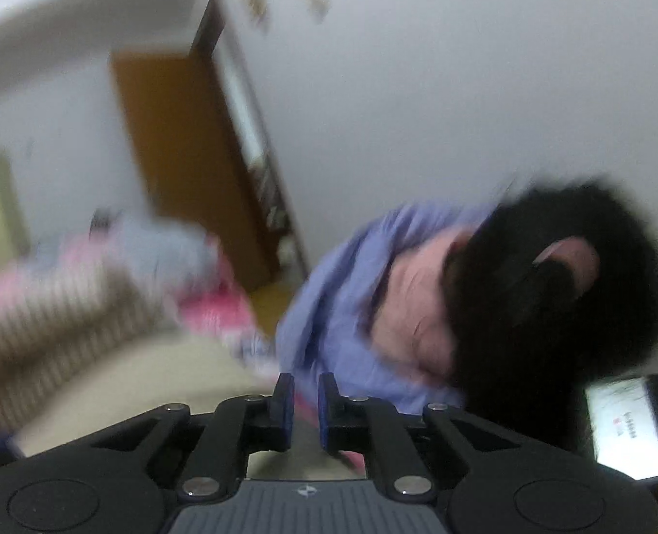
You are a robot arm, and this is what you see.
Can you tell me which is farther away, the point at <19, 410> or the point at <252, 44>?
the point at <252, 44>
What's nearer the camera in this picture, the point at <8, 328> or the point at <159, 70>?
the point at <8, 328>
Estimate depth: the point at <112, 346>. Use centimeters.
approximately 23.2 centimetres
